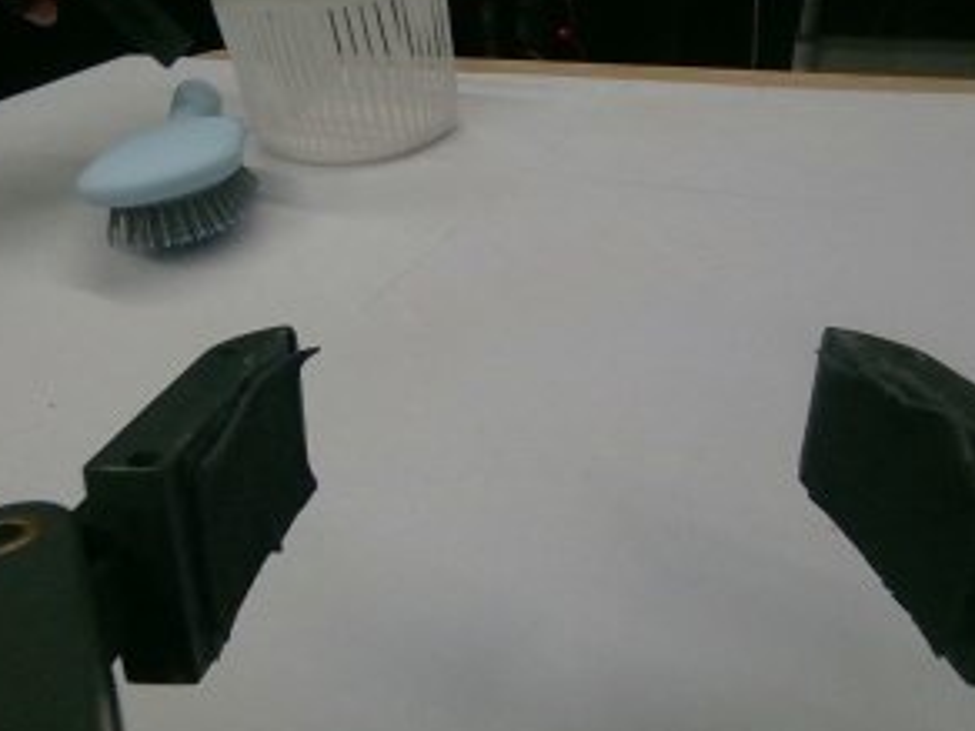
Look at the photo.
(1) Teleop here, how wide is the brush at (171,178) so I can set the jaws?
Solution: 0.055 m
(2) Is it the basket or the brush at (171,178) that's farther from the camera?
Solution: The basket
